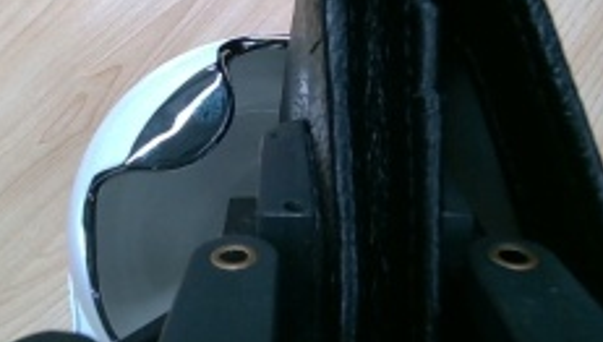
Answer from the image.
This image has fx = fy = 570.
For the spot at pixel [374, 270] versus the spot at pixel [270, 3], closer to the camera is the spot at pixel [374, 270].
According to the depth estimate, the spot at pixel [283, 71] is 190 mm from the camera.
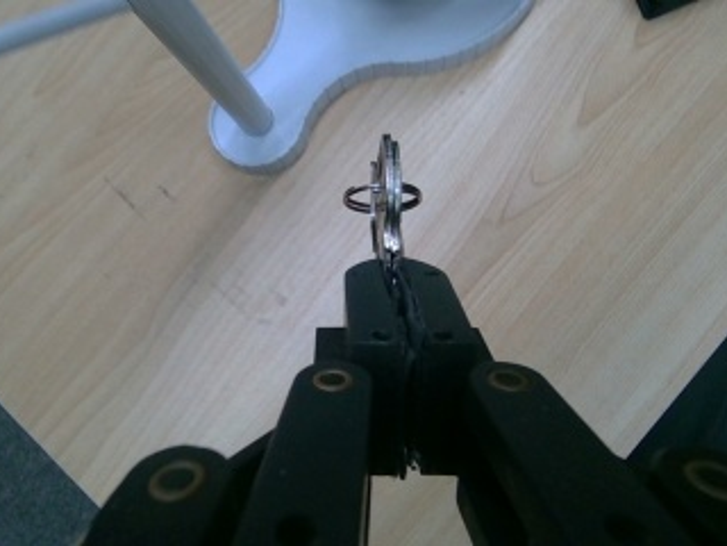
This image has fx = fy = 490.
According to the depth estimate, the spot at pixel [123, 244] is 298 mm from the camera.
